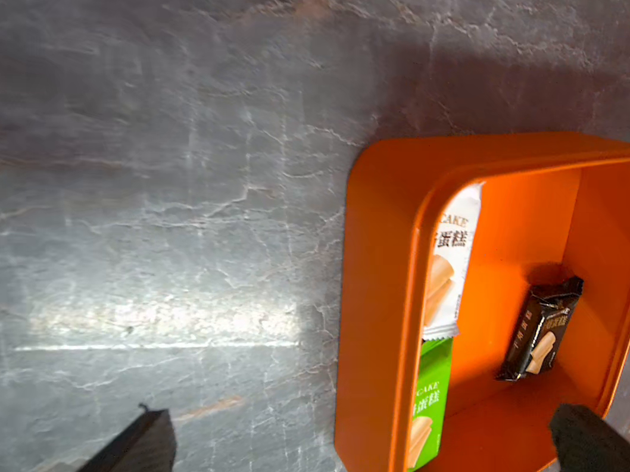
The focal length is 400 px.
Operator: After trading the spots of the black packet at (549, 305) and the green packet at (423, 449), which way would the green packet at (423, 449) have moved in the picture, left or right? Return JSON.
Robot: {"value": "right"}
Operator: Using pixel coordinates with the origin at the top-left corner, does the black packet at (549, 305) have a larger x value than the green packet at (423, 449)? Return JSON.
Robot: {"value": "yes"}
Operator: Treated as a south-up map, would the green packet at (423, 449) lie to the south of the black packet at (549, 305)? Return JSON.
Robot: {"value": "no"}
